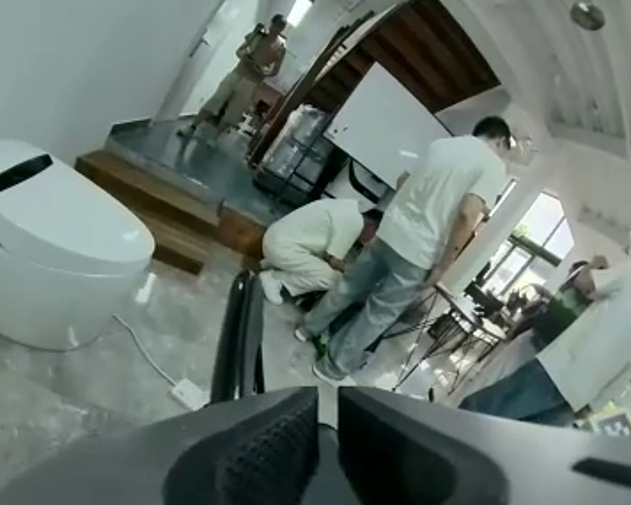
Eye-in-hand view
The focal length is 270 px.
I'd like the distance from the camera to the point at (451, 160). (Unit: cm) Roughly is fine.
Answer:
about 113 cm
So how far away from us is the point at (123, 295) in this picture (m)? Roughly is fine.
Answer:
about 0.74 m
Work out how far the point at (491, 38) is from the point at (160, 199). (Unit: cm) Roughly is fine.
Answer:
about 282 cm
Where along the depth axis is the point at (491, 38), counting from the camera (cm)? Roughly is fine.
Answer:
about 161 cm
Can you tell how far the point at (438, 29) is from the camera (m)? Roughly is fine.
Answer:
about 1.99 m
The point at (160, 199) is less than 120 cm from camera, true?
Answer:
no
